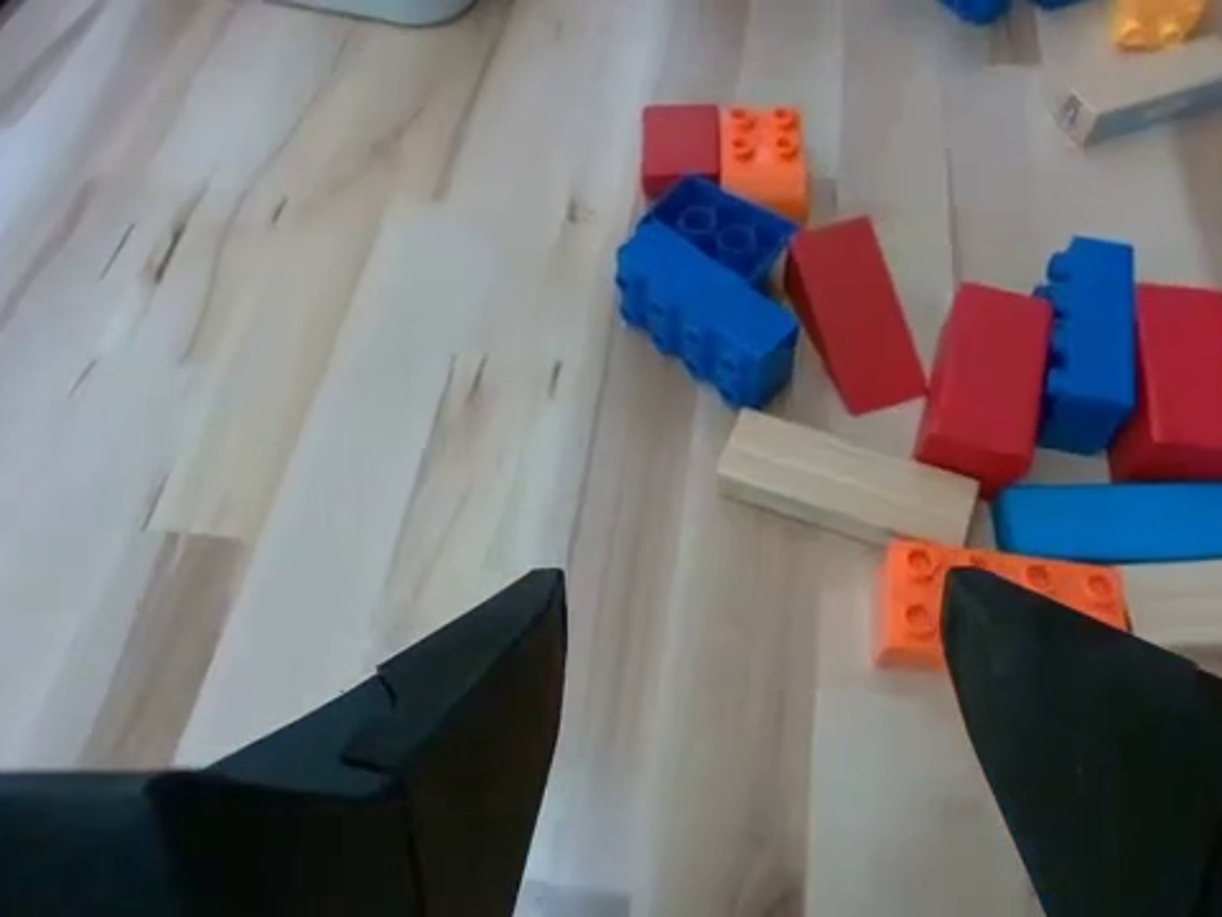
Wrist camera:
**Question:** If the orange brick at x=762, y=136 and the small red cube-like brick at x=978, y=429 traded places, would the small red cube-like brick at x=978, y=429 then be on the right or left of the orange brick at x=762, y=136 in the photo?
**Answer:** left

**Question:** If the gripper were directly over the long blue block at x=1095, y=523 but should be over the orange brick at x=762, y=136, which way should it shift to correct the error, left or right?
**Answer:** left

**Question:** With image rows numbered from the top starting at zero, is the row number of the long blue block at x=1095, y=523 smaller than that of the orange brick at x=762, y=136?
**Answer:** no

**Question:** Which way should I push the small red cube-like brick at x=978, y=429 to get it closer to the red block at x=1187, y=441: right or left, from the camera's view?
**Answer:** right

